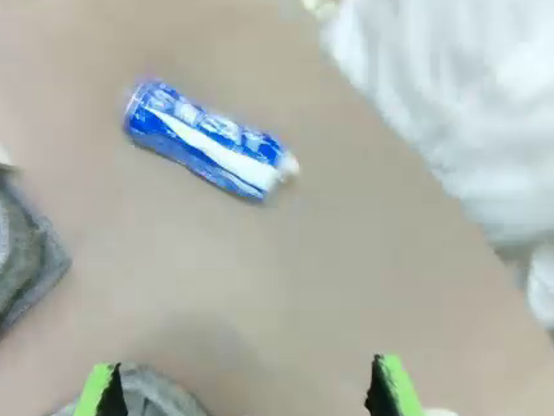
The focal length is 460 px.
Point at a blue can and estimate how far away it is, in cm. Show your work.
Position in the image: (208, 156)
Opposite edges: (127, 103), (282, 180)
Size in the image = √((282 − 127)² + (180 − 103)²) = 173 px
Physical size ≈ 13.6 cm
Distance = focal length × physical size ÷ size in the image = 460 × 13.6 ÷ 173 = 36.2 cm
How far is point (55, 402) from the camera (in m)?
0.333
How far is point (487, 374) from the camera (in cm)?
39.1
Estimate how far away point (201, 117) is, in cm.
34.9
